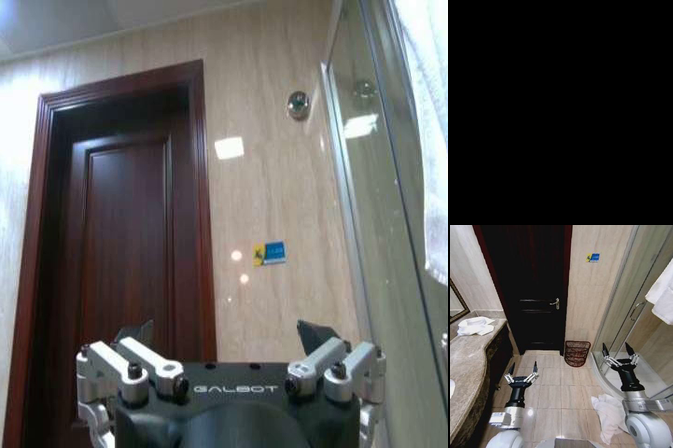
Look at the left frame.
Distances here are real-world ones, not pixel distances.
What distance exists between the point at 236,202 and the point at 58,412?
3.022ft

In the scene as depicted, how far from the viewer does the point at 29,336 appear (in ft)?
3.648

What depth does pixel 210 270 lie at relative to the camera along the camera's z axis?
1108 millimetres

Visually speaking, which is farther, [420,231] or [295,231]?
[295,231]

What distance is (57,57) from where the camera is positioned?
1.454 m

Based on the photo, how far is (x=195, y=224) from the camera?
4.131 ft

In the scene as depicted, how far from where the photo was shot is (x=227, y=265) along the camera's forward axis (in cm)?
112.7

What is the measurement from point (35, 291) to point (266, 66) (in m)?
1.172

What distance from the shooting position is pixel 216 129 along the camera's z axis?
4.154 feet

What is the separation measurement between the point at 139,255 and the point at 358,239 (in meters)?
0.843

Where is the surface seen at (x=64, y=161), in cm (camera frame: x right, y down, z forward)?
(-75.6, -22.4, 140.4)

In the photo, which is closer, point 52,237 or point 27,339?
point 27,339

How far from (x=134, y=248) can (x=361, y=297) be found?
883 millimetres

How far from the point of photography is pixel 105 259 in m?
1.279

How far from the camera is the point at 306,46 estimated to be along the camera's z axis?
4.300ft

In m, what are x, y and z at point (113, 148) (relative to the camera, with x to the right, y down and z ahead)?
(-0.520, -0.266, 1.410)

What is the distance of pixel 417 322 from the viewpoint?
0.714 meters

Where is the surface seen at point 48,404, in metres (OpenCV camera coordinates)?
(-0.688, 0.530, 1.148)

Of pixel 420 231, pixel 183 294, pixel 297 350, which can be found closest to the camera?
pixel 420 231

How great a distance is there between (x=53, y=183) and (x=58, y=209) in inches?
3.52

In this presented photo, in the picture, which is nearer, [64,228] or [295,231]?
[295,231]

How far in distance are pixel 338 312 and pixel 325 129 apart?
1.740ft

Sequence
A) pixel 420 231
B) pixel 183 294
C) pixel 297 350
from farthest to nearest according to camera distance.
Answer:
1. pixel 183 294
2. pixel 297 350
3. pixel 420 231
